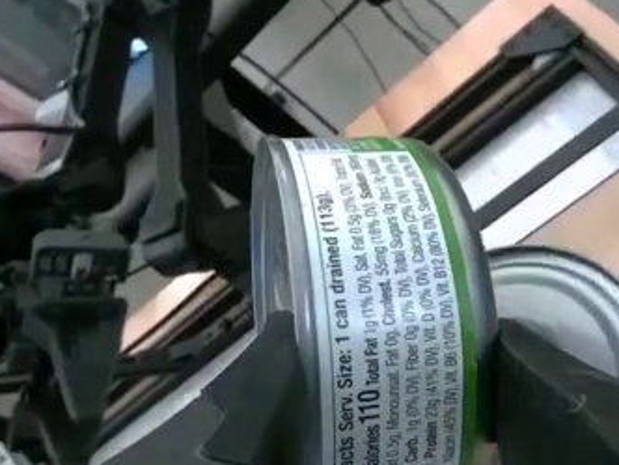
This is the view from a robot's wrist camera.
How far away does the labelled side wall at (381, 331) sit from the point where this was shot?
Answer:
The depth is 0.094 metres.
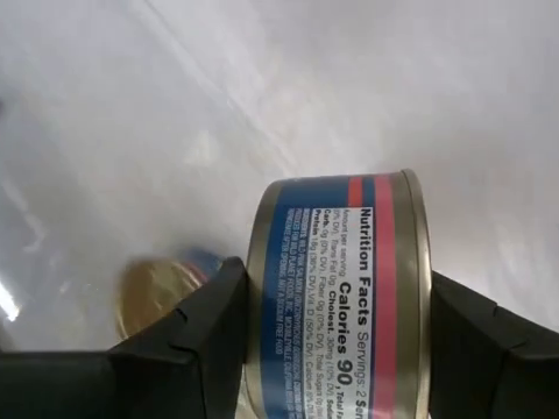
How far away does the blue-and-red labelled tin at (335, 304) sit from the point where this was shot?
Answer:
The depth is 0.088 metres.
